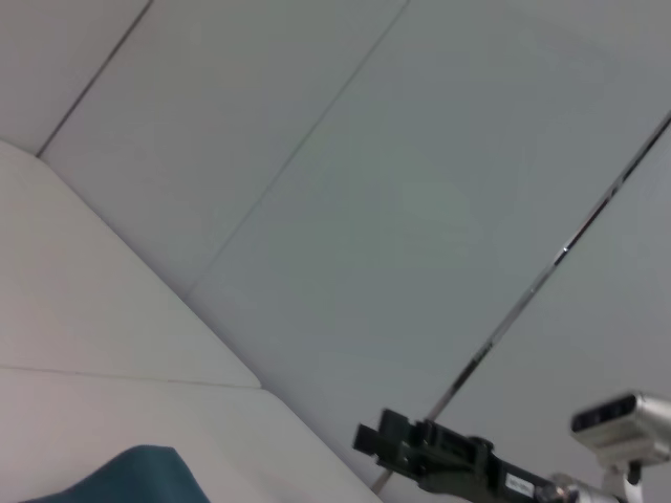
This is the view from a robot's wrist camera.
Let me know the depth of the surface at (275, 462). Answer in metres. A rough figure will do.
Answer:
approx. 0.64 metres
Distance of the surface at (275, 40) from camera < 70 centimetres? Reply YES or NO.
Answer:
NO
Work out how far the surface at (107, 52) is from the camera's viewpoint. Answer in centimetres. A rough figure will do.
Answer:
approx. 104 centimetres
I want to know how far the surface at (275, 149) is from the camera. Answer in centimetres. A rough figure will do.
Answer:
approx. 91 centimetres
